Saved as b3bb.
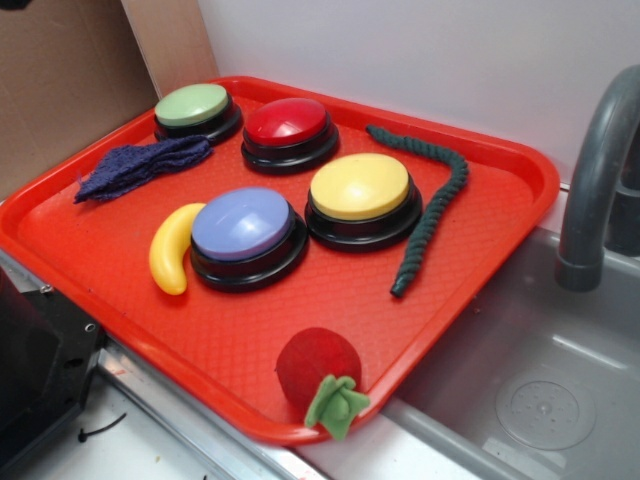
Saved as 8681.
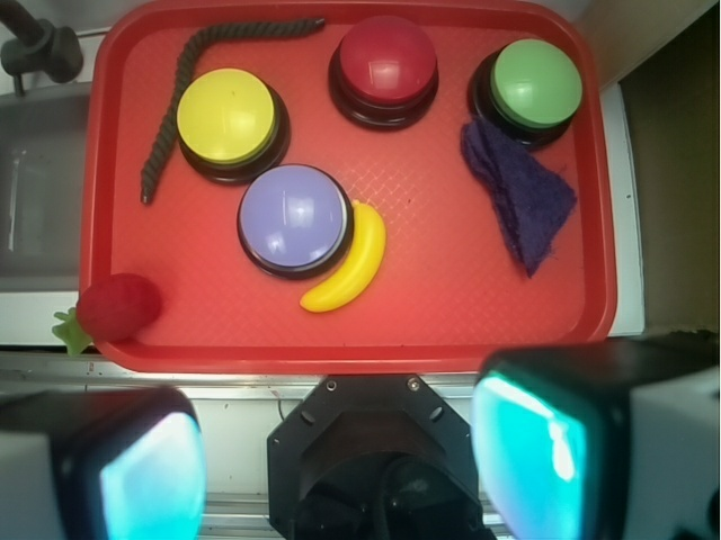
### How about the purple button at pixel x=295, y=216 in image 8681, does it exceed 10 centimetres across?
no

